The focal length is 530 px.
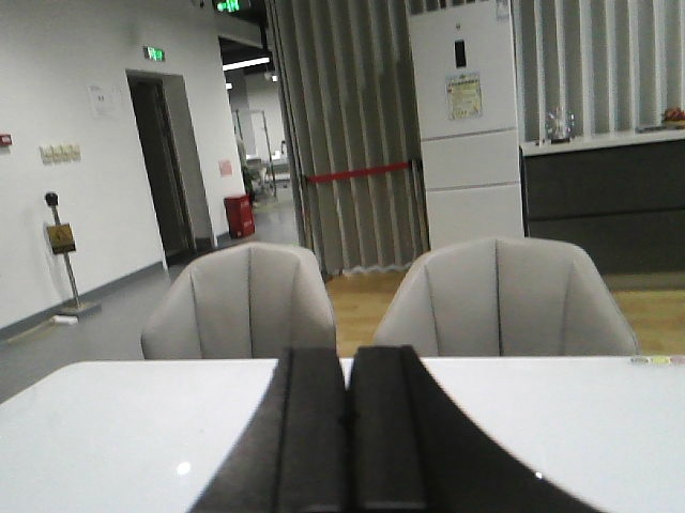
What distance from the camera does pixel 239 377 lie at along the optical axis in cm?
96.4

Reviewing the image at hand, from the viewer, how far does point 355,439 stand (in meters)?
0.084

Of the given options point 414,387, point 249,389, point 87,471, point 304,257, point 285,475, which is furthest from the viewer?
point 304,257

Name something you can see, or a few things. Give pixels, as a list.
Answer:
- red bin (238, 214)

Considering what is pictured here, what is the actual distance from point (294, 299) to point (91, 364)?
1.498ft

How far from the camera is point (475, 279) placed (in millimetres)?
1089

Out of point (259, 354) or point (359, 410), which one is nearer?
point (359, 410)

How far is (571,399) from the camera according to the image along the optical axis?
30.23 inches

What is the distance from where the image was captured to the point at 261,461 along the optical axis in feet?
0.252

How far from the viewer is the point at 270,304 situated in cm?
131.4

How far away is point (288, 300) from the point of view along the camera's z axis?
128.6 centimetres

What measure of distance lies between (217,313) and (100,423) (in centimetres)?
49.3

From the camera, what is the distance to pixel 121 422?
86.4 centimetres

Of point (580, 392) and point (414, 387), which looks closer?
point (414, 387)

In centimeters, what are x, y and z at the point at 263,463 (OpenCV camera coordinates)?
(-1.1, 3.2, 7.6)

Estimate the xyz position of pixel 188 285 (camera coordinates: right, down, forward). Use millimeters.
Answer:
(-381, 106, 1343)

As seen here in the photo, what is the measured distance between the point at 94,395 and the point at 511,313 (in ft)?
2.643

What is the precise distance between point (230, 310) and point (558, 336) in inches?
30.33
